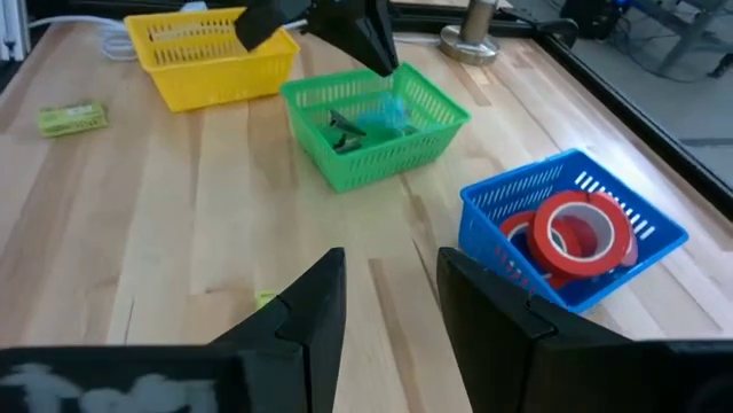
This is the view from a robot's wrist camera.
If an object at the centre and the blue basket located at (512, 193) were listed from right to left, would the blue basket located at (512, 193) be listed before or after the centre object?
before
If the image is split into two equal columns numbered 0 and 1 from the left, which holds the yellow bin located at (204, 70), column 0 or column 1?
column 0
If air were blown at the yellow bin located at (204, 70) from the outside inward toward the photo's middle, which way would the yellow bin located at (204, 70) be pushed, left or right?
right
